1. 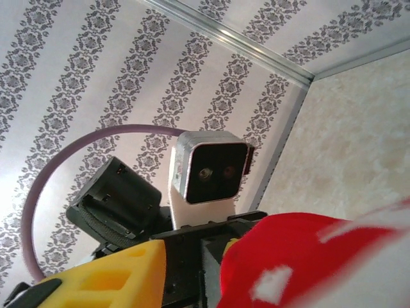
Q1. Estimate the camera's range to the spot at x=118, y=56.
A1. Estimated at 0.696 m.

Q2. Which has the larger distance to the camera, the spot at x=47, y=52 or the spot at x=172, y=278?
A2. The spot at x=47, y=52 sits farther back.

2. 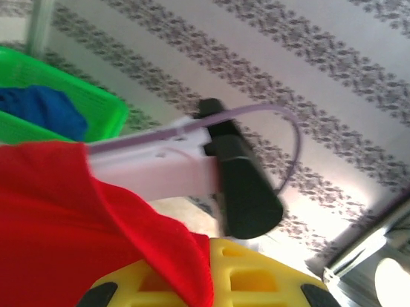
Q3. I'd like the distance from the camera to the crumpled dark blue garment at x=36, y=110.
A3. About 0.639 m from the camera.

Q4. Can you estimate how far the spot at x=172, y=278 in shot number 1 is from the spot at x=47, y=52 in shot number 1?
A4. They're about 0.737 m apart.

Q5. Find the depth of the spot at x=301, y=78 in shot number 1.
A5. Somewhere near 0.769 m.

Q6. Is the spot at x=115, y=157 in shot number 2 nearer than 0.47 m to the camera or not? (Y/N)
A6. Y.

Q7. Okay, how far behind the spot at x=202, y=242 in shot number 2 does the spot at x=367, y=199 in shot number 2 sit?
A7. By about 0.610 m.

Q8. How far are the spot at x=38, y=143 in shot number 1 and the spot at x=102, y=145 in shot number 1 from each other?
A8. Just about 0.167 m.

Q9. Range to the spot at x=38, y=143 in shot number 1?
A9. I'd estimate 0.682 m.

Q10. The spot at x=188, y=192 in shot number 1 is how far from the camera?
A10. The depth is 0.160 m.

